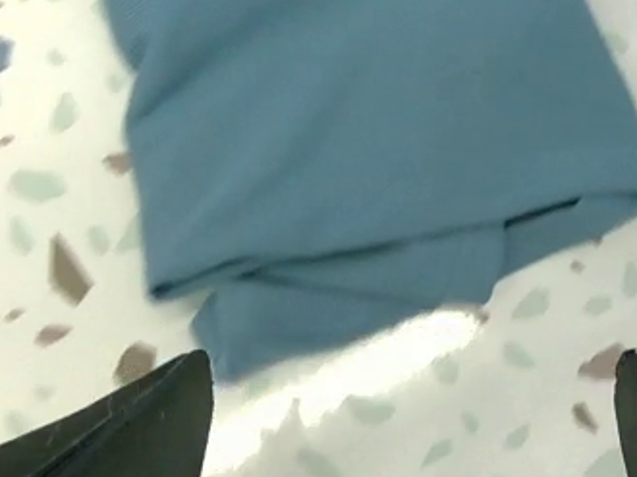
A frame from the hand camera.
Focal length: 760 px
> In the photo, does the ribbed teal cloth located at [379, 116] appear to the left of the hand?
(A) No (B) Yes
(B)
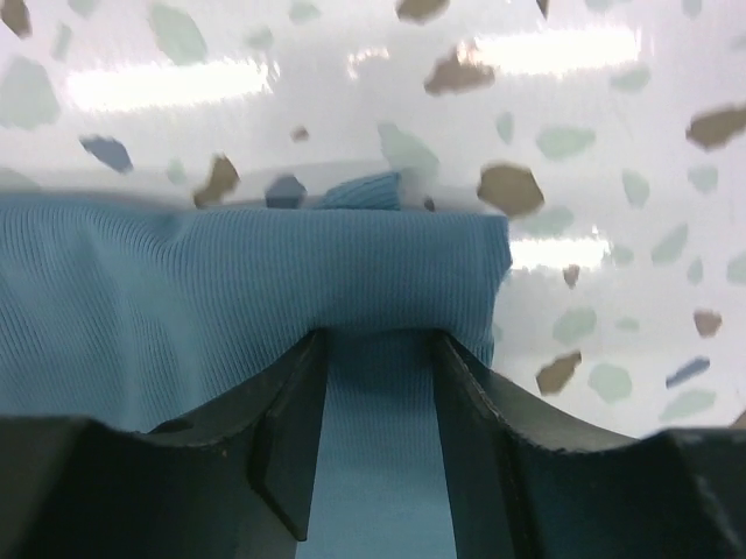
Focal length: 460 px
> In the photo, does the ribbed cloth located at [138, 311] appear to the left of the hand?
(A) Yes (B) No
(A)
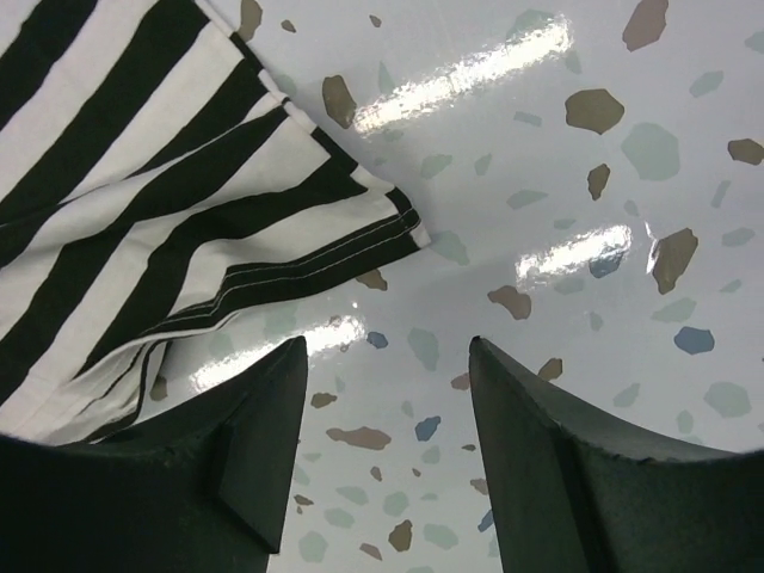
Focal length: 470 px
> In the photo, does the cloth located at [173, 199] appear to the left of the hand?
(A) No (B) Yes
(B)
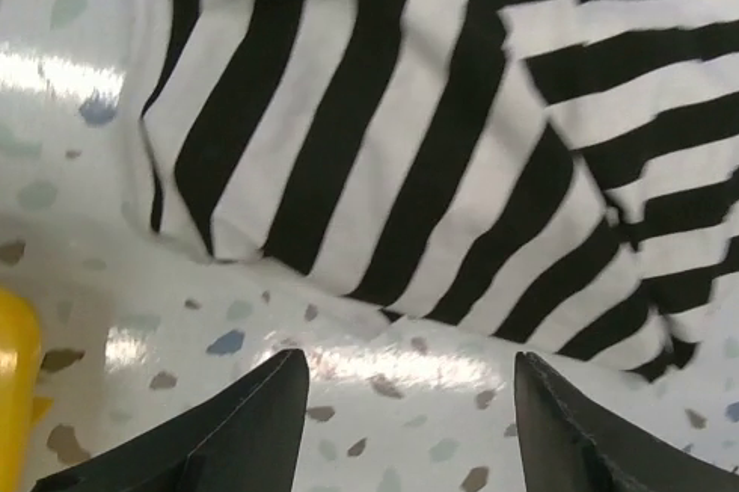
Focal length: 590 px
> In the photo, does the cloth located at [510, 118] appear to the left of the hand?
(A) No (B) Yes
(A)
